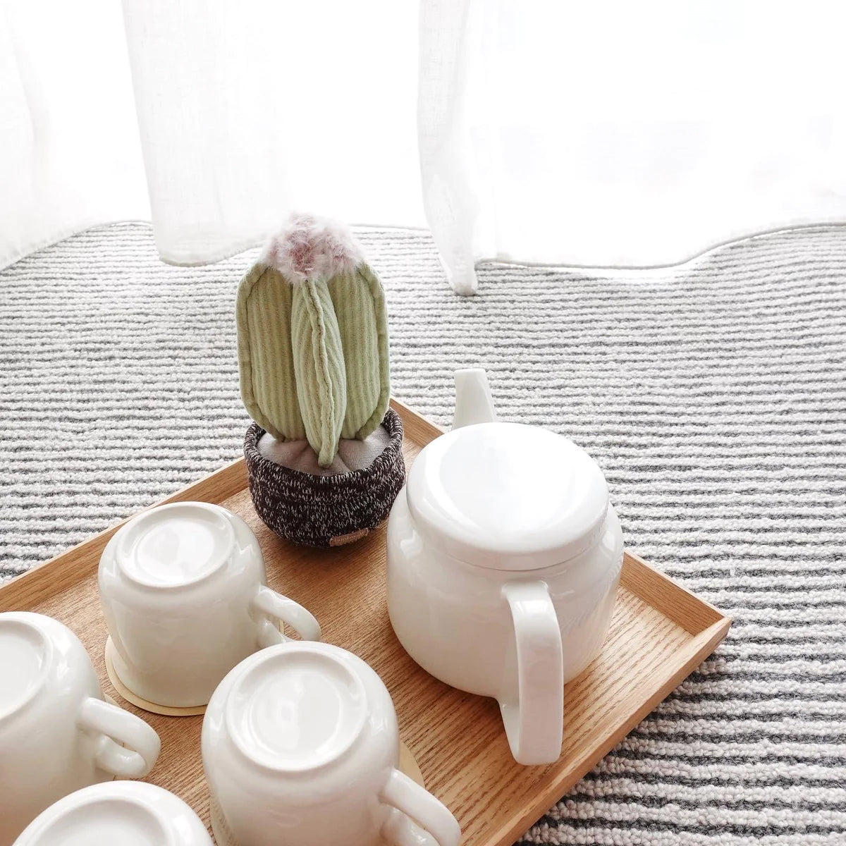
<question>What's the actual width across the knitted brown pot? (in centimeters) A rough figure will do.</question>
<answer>about 9cm</answer>
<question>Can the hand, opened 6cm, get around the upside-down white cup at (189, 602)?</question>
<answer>no</answer>
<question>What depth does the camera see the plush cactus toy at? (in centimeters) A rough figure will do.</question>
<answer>about 67cm</answer>
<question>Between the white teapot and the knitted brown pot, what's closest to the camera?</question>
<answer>the white teapot</answer>
